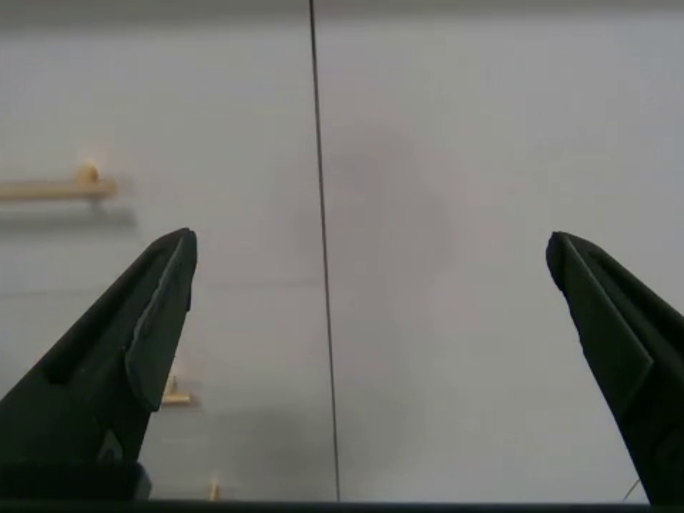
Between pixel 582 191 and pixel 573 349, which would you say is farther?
pixel 573 349

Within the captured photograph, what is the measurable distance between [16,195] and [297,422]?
348mm

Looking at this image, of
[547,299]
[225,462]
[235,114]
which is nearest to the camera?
[235,114]

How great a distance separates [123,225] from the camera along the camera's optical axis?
323mm

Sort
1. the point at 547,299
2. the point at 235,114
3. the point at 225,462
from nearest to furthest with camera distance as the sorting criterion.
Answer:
the point at 235,114 → the point at 547,299 → the point at 225,462

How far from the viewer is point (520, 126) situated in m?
0.296

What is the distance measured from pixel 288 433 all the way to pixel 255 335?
0.171 meters

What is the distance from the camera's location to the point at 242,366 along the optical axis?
0.436 m

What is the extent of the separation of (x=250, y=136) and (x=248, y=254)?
0.097m

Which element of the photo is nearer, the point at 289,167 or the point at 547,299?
the point at 289,167

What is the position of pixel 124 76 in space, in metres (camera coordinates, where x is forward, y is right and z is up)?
(0.257, -0.121, 0.101)

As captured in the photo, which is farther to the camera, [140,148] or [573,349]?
[573,349]

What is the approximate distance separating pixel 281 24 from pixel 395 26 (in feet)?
0.202

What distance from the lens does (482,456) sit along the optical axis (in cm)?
59.9

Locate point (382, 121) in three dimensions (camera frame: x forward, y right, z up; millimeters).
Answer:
(287, 25, 83)

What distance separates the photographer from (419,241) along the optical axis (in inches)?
13.87

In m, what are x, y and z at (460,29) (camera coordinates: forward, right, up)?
(0.254, 0.065, 0.125)

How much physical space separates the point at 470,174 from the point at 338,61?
0.389 ft

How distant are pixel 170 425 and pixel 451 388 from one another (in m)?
0.299

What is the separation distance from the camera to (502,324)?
1.390 feet

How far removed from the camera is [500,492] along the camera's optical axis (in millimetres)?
677

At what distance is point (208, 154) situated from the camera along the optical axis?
293 millimetres

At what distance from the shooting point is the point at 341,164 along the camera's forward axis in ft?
0.998
